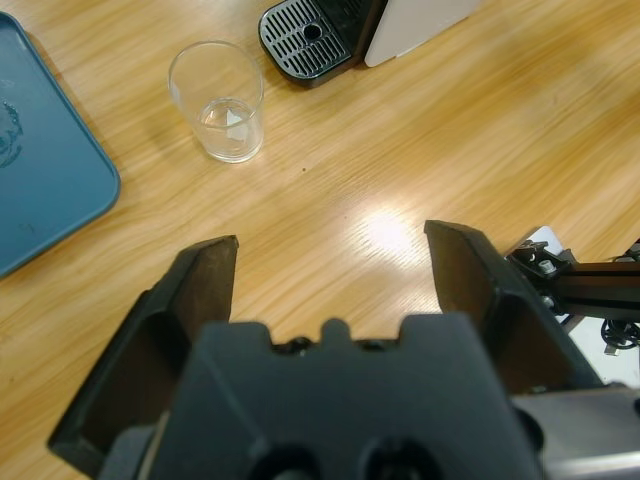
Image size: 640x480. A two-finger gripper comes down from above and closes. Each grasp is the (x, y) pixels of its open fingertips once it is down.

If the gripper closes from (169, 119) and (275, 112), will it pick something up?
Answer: Yes

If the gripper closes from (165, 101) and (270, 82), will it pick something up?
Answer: Yes

